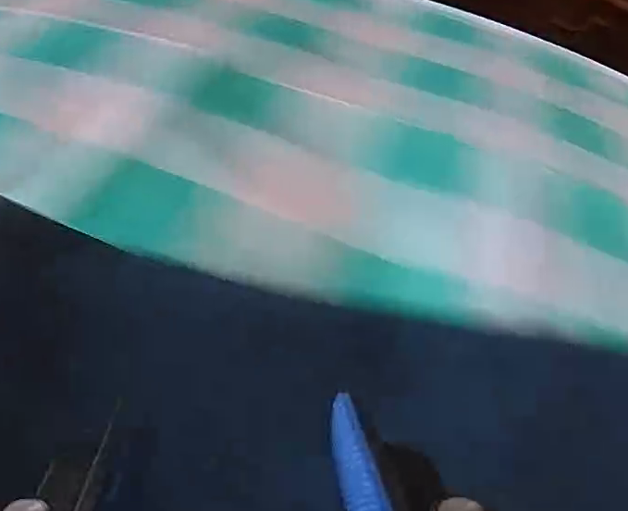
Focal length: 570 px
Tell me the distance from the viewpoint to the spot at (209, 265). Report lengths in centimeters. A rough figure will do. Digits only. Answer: 23
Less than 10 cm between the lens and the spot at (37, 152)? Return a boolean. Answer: false
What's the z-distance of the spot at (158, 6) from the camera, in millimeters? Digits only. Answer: 393
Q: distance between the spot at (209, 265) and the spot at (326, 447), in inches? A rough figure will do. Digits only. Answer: 4
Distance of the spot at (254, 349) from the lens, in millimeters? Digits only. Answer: 193
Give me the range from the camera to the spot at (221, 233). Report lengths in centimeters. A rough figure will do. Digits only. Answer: 24
